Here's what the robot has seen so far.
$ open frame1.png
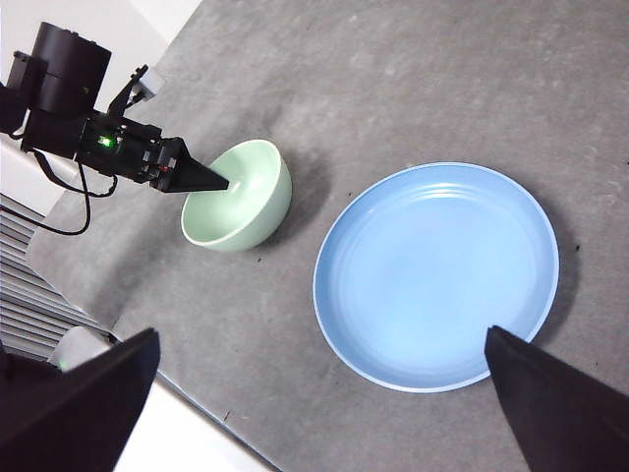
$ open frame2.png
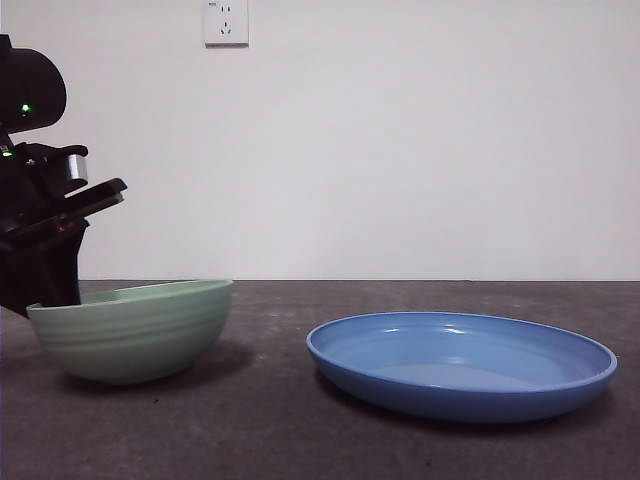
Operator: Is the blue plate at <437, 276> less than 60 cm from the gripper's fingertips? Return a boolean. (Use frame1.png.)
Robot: true
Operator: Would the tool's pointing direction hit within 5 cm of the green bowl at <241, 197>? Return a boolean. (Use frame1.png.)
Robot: false
